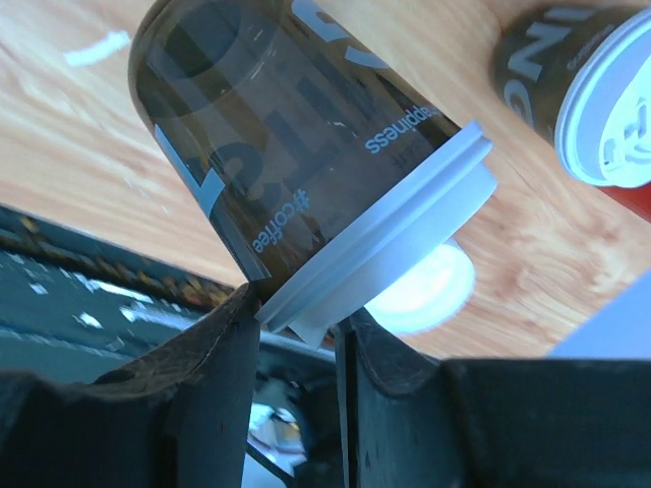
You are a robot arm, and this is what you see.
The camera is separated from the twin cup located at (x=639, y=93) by 195mm.
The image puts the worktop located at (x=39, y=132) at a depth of 232mm.
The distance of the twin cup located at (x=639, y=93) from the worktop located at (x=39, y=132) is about 298mm.
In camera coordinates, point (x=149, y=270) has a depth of 314mm.
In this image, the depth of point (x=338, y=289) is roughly 110mm.
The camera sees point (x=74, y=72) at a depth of 220mm.
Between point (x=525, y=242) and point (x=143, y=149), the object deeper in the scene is point (x=525, y=242).
